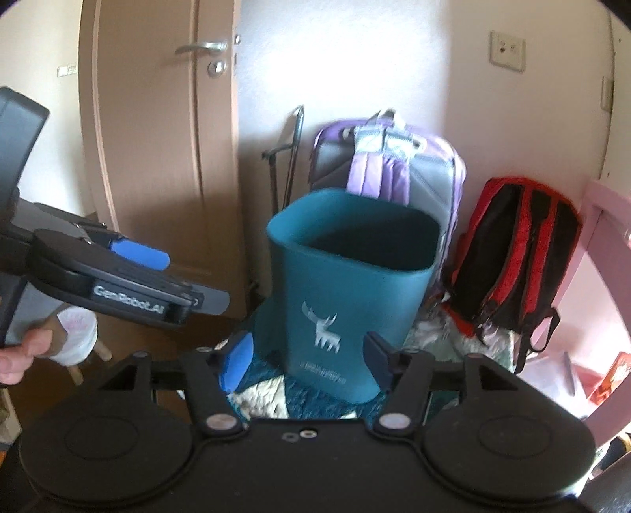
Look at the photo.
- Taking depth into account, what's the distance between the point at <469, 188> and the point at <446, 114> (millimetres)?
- 181 millimetres
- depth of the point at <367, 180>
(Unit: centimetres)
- 49.8 centimetres
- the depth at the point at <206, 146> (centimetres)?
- 77.5 centimetres
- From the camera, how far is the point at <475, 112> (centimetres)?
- 50.8 centimetres
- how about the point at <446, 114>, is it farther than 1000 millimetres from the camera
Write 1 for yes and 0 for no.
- 0
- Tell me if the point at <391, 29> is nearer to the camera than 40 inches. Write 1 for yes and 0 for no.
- 1
